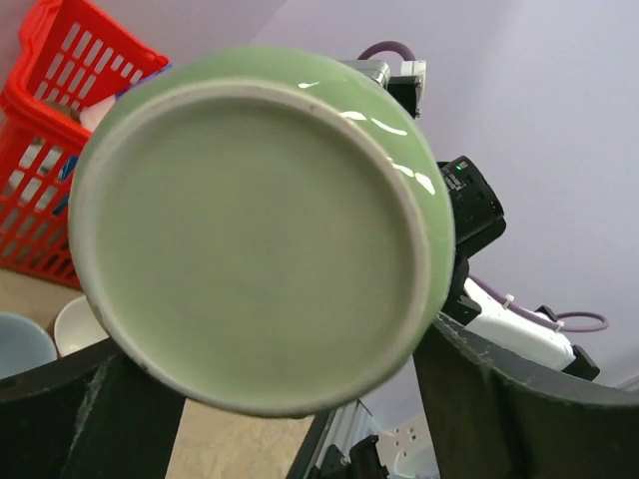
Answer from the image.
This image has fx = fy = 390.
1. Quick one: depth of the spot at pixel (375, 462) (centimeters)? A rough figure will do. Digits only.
59
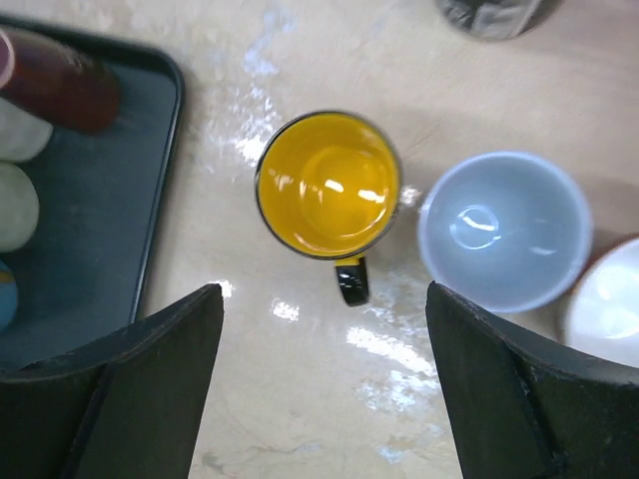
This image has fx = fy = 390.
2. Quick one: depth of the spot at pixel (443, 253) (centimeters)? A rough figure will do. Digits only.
24
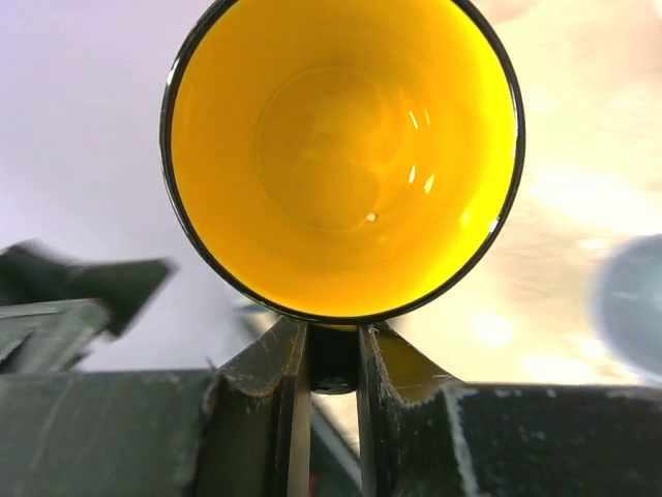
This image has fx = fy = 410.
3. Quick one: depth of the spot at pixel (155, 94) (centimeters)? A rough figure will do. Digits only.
55
